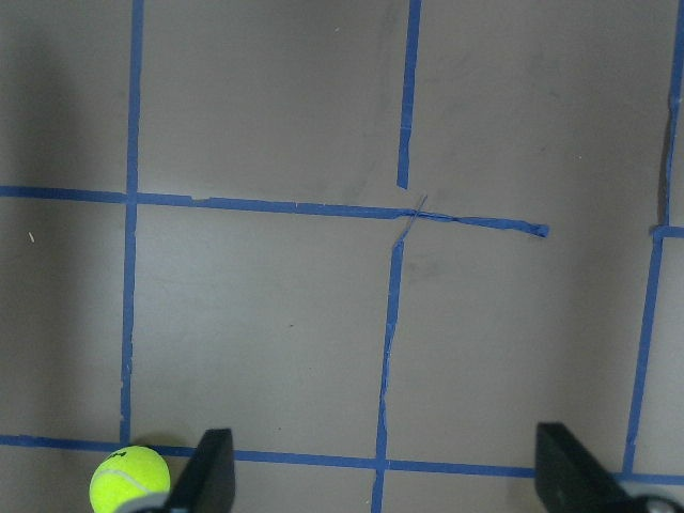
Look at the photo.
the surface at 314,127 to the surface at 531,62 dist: 7.9 inches
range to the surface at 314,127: 17.4 inches
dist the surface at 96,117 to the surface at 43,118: 1.9 inches
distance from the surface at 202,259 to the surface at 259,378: 4.9 inches
